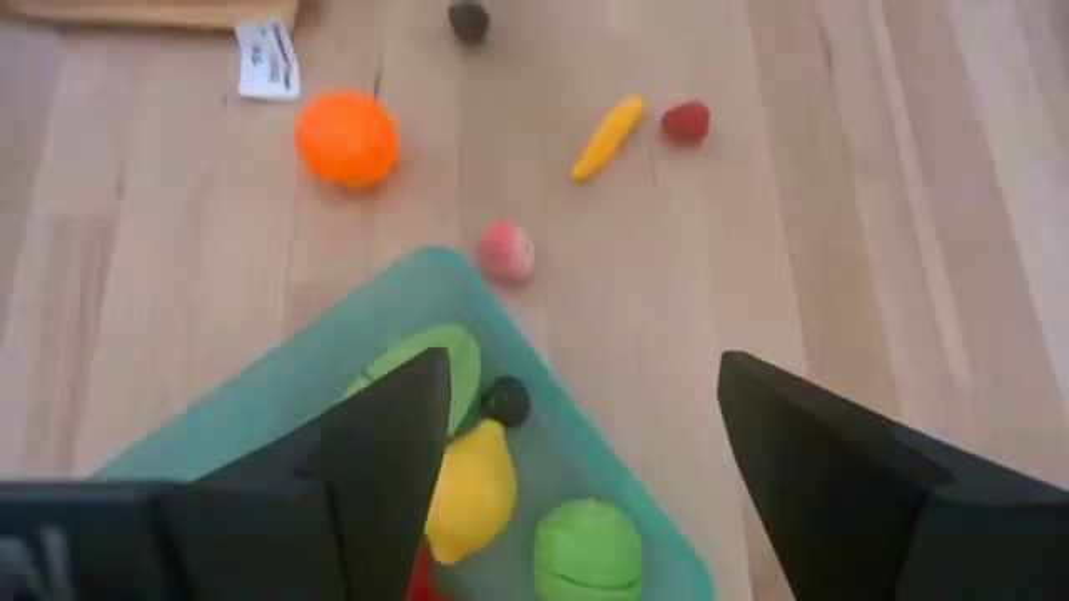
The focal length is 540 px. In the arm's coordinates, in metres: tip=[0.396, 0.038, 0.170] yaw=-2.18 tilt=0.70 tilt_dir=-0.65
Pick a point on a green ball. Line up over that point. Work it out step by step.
Green ball: at (588, 541)
Going straight down, the gripper lands at: (541, 445)
Gap right in the image ≈ 0.018 m
Gap up in the image ≈ -0.041 m
Image right, in the arm's axes = (cos(yaw), sin(yaw)) = (cos(-2.18), sin(-2.18)) = (-0.572, -0.820)
Image up, in the arm's axes = (-sin(yaw), cos(yaw)) = (0.820, -0.572)
Move = gap right · image right + gap up · image up = 0.018 · (-0.572, -0.820) + (-0.041) · (0.820, -0.572) = (-0.044, 0.009) m
Goal = tip + move = (0.396, 0.038) + (-0.044, 0.009) = (0.352, 0.047) m
Distance to move = √((-0.044)² + 0.009²) = 0.045 m
Lined up before the move (within 0.02 m)? 0.045 ≥ 0.02, so no
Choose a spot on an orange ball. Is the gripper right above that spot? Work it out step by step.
Orange ball: at (343, 132)
Going straight down, the gripper lands at: (541, 445)
Gap right in the image ≈ -0.104 m
Gap up in the image ≈ 0.153 m
Image right, in the arm's axes = (cos(yaw), sin(yaw)) = (cos(-2.18), sin(-2.18)) = (-0.572, -0.820)
Image up, in the arm's axes = (-sin(yaw), cos(yaw)) = (0.820, -0.572)
Move = gap right · image right + gap up · image up = -0.104 · (-0.572, -0.820) + 0.153 · (0.820, -0.572) = (0.185, -0.002) m
Goal = tip + move = (0.396, 0.038) + (0.185, -0.002) = (0.581, 0.036) m
Distance to move = √(0.185² + (-0.002)²) = 0.185 m
Lined up (within 0.02 m)? 0.185 ≥ 0.02, so no
